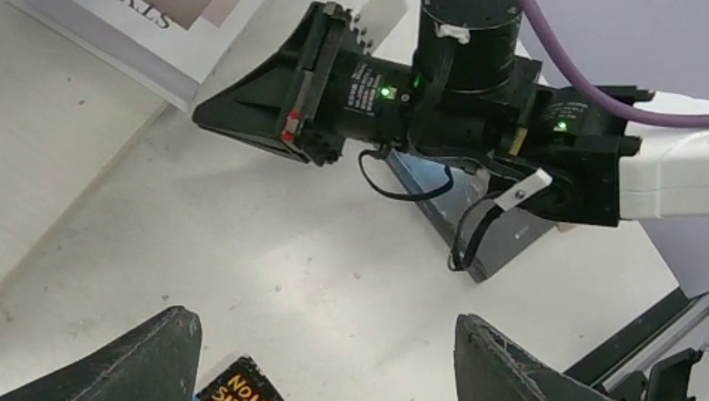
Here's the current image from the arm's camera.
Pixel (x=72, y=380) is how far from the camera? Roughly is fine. Around 10 centimetres.
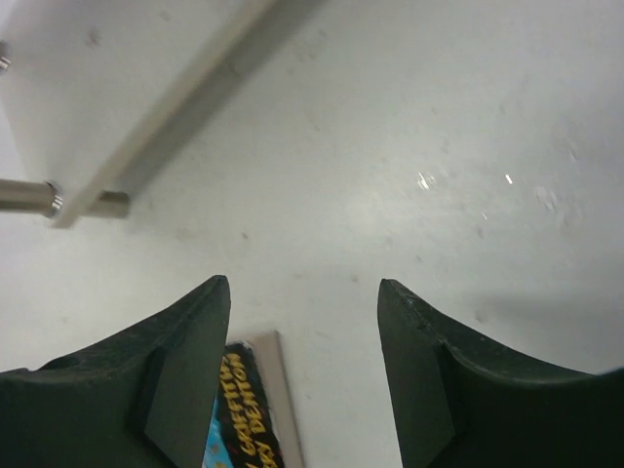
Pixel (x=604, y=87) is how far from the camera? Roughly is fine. Around 20 centimetres.
